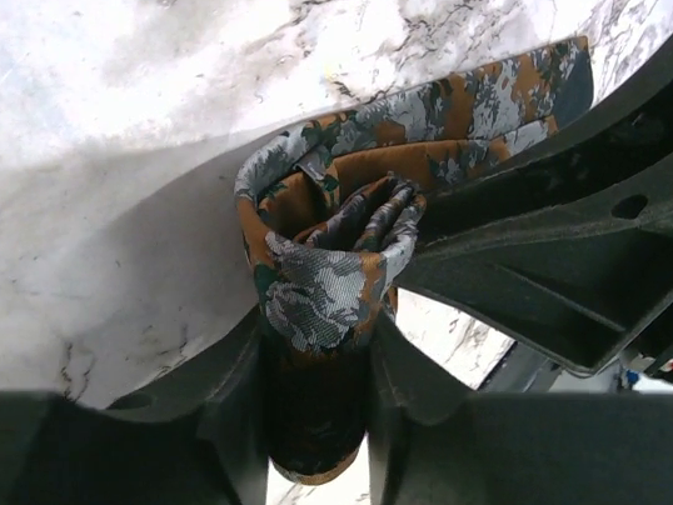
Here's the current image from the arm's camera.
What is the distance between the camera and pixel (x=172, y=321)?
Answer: Estimated at 14.1 centimetres.
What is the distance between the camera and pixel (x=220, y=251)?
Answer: Estimated at 14.6 centimetres.
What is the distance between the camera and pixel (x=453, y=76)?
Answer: Estimated at 20.1 centimetres.
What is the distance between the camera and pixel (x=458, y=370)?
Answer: Estimated at 31.1 centimetres.
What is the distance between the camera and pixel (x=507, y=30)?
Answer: Estimated at 22.2 centimetres.
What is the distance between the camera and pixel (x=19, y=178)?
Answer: Estimated at 10.2 centimetres.
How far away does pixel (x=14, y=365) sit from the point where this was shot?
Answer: It's about 11.4 centimetres away.
